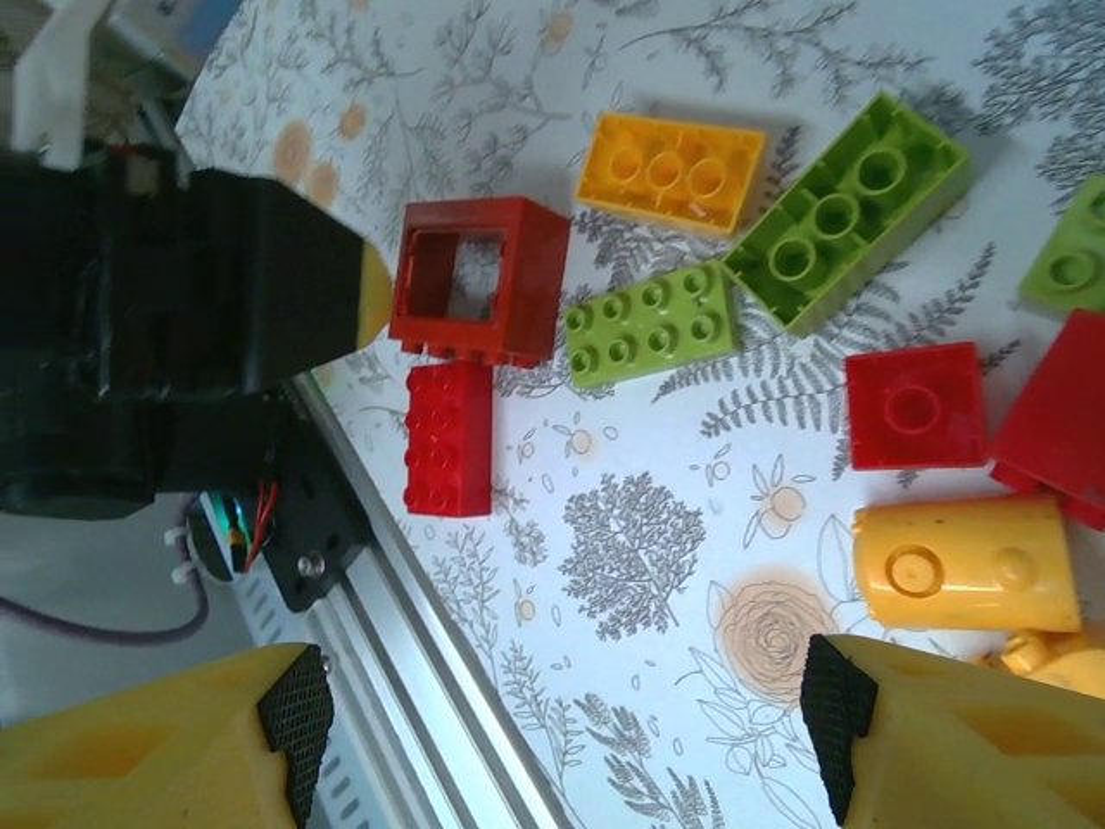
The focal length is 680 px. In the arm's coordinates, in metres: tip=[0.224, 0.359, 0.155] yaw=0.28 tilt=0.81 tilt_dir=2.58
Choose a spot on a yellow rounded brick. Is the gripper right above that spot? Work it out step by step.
Yellow rounded brick: pixel (959, 562)
Going straight down, the gripper lands at: (822, 574)
Offset right in the image: about 0.040 m
Offset up in the image: about 0.007 m
Image right, in the arm's axes = (cos(yaw), sin(yaw)) = (cos(0.28), sin(0.28)) = (0.961, 0.276)
Image up, in the arm's axes = (-sin(yaw), cos(yaw)) = (-0.276, 0.961)
Move = offset right * image right + offset up * image up = 0.040 * (0.961, 0.276) + 0.007 * (-0.276, 0.961) = (0.037, 0.018) m
New position = tip + move = (0.224, 0.359) + (0.037, 0.018) = (0.261, 0.377) m
Distance to move = sqrt(0.037^2 + 0.018^2) = 0.041 m
Lined up (within 0.02 m)? 0.041 >= 0.02, so no
